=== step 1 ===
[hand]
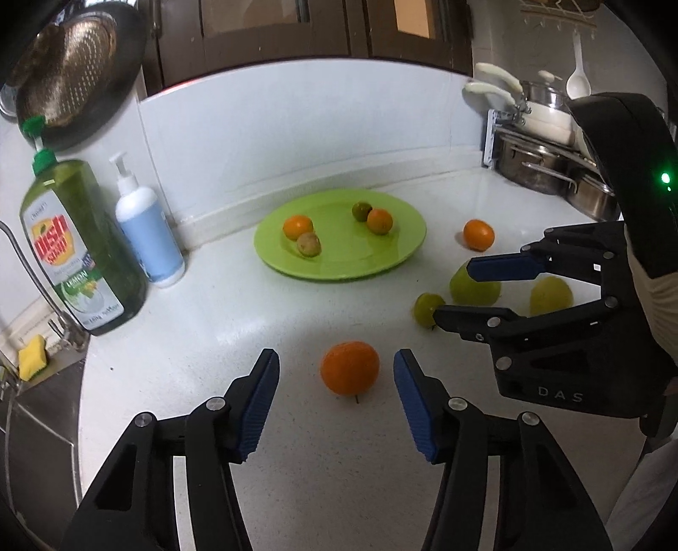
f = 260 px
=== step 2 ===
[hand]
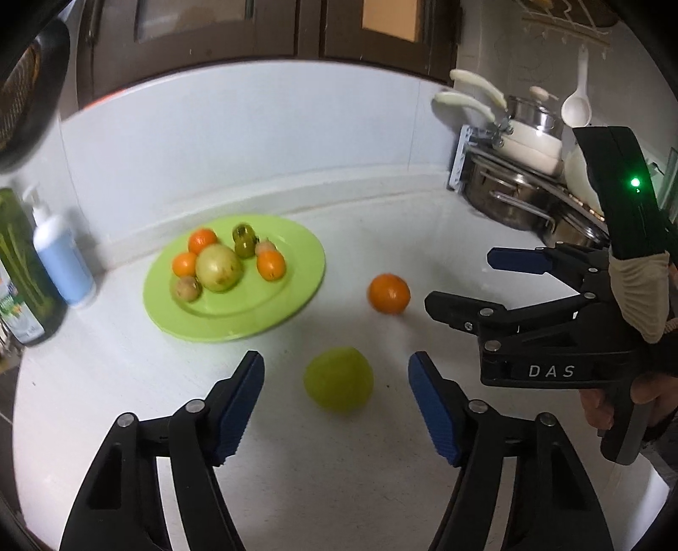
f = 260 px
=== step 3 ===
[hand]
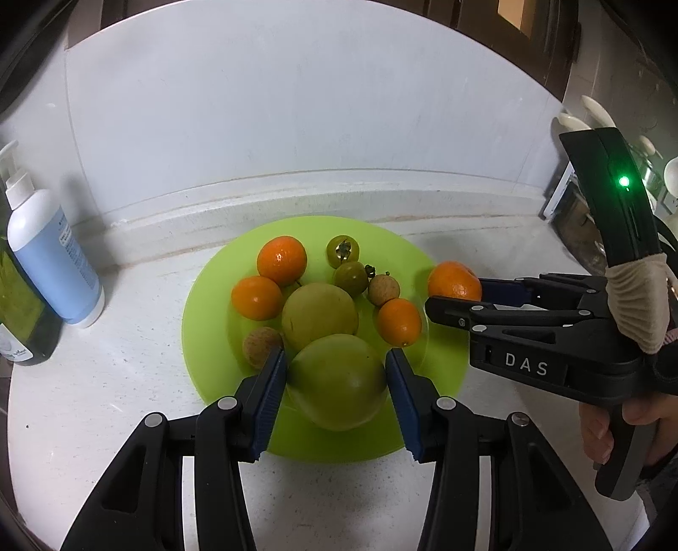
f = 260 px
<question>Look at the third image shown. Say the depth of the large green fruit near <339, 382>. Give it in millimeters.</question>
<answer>~100 millimeters.</answer>
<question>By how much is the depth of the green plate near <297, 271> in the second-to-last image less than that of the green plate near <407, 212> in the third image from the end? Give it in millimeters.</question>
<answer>57 millimeters.</answer>
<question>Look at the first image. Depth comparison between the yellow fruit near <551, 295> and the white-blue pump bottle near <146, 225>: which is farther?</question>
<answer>The white-blue pump bottle.</answer>
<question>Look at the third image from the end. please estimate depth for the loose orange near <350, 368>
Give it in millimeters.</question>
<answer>~161 millimeters.</answer>
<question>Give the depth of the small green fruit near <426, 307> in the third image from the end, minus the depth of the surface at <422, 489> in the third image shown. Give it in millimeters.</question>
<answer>84 millimeters.</answer>
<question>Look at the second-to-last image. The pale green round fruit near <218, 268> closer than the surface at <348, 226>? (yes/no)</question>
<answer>Yes.</answer>
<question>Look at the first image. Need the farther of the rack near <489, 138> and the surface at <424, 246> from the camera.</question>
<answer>The rack near <489, 138>.</answer>
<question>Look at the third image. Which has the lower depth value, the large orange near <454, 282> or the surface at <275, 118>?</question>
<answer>The large orange near <454, 282>.</answer>
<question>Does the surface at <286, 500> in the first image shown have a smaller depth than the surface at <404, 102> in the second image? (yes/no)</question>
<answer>Yes.</answer>
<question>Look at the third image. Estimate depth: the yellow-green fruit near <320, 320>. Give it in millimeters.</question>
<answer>~149 millimeters.</answer>
